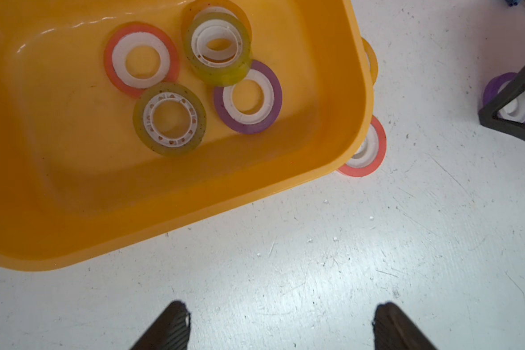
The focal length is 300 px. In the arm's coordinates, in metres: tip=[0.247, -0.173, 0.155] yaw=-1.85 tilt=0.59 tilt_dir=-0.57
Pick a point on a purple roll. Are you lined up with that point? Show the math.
Purple roll: at (247, 124)
Where the gripper would land: (244, 238)
Error right in the image ≈ 0.001 m
Error up in the image ≈ 0.084 m
Image right, in the arm's axes = (cos(yaw), sin(yaw)) = (cos(-1.85), sin(-1.85)) = (-0.276, -0.961)
Image up, in the arm's axes = (-sin(yaw), cos(yaw)) = (0.961, -0.276)
Move = error right * image right + error up * image up = 0.001 * (-0.276, -0.961) + 0.084 * (0.961, -0.276) = (0.080, -0.024) m
Target = tip + move = (0.247, -0.173) + (0.080, -0.024) = (0.327, -0.197) m
Length of the move = sqrt(0.080^2 + (-0.024)^2) = 0.084 m
Lined up (within 0.02 m)? 0.084 >= 0.02, so no
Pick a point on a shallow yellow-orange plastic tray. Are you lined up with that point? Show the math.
Shallow yellow-orange plastic tray: at (51, 189)
Where the gripper would land: (244, 238)
Error right in the image ≈ -0.138 m
Error up in the image ≈ 0.038 m
Image right, in the arm's axes = (cos(yaw), sin(yaw)) = (cos(-1.85), sin(-1.85)) = (-0.276, -0.961)
Image up, in the arm's axes = (-sin(yaw), cos(yaw)) = (0.961, -0.276)
Move = error right * image right + error up * image up = -0.138 * (-0.276, -0.961) + 0.038 * (0.961, -0.276) = (0.075, 0.122) m
Target = tip + move = (0.247, -0.173) + (0.075, 0.122) = (0.322, -0.051) m
Length of the move = sqrt(0.075^2 + 0.122^2) = 0.143 m
Lined up (within 0.02 m)? 0.143 >= 0.02, so no
